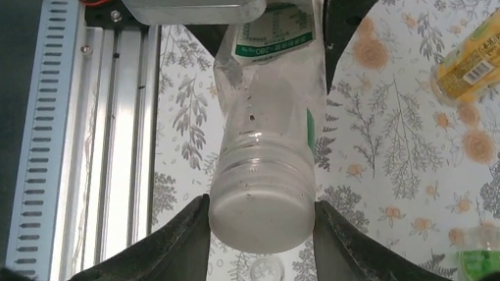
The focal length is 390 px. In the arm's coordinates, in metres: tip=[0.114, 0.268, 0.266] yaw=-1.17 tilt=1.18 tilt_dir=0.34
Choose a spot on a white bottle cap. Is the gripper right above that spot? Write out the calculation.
White bottle cap: pixel (263, 212)
Going straight down, the gripper lands at: (262, 207)
Gap right in the image ≈ -0.002 m
Gap up in the image ≈ -0.005 m
Image right, in the arm's axes = (cos(yaw), sin(yaw)) = (cos(-1.17), sin(-1.17)) = (0.390, -0.921)
Image up, in the arm's axes = (-sin(yaw), cos(yaw)) = (0.921, 0.390)
Move = gap right × image right + gap up × image up = -0.002 × (0.390, -0.921) + (-0.005) × (0.921, 0.390) = (-0.005, 0.000) m
New position = tip + move = (0.114, 0.268) + (-0.005, 0.000) = (0.109, 0.268) m
Length of the move = √((-0.005)² + 0.000²) = 0.005 m
Lined up (within 0.02 m)? 0.005 < 0.02, so yes
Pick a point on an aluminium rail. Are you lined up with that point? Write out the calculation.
Aluminium rail: pixel (99, 170)
Going straight down, the gripper lands at: (262, 207)
Gap right in the image ≈ -0.136 m
Gap up in the image ≈ 0.081 m
Image right, in the arm's axes = (cos(yaw), sin(yaw)) = (cos(-1.17), sin(-1.17)) = (0.390, -0.921)
Image up, in the arm's axes = (-sin(yaw), cos(yaw)) = (0.921, 0.390)
Move = gap right × image right + gap up × image up = -0.136 × (0.390, -0.921) + 0.081 × (0.921, 0.390) = (0.022, 0.157) m
New position = tip + move = (0.114, 0.268) + (0.022, 0.157) = (0.136, 0.425) m
Length of the move = √(0.022² + 0.157²) = 0.159 m
Lined up (within 0.02 m)? 0.159 ≥ 0.02, so no
